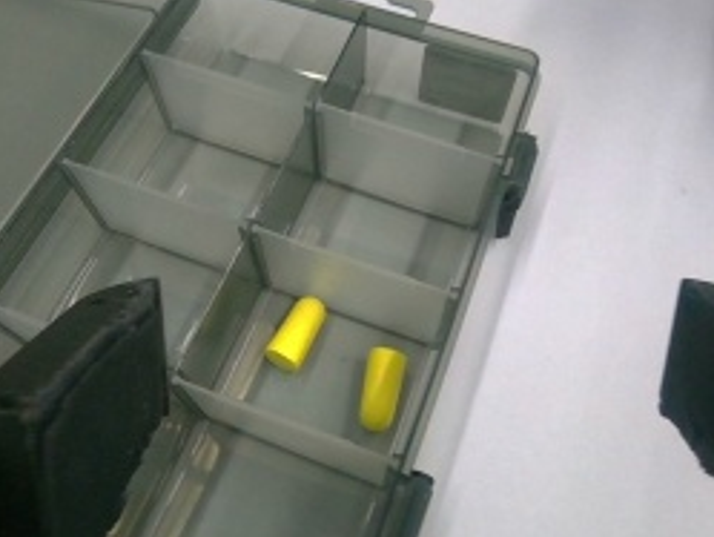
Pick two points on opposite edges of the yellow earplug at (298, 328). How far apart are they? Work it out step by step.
Actual size: about 2.4 cm
Endpoints: (279, 367), (312, 300)
Size in pixels = sqrt((312 - 279)^2 + (367 - 300)^2) = 75 px
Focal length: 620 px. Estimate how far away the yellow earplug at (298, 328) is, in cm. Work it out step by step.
Depth = focal length * actual size / size in pixels = 620 * 2.4 / 75 = 19.8 cm
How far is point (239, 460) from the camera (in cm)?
19.2
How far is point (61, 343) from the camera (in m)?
0.075
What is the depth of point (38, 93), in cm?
24.6
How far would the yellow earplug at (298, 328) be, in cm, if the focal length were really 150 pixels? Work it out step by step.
Depth = focal length * actual size / size in pixels = 150 * 2.4 / 75 = 4.8 cm
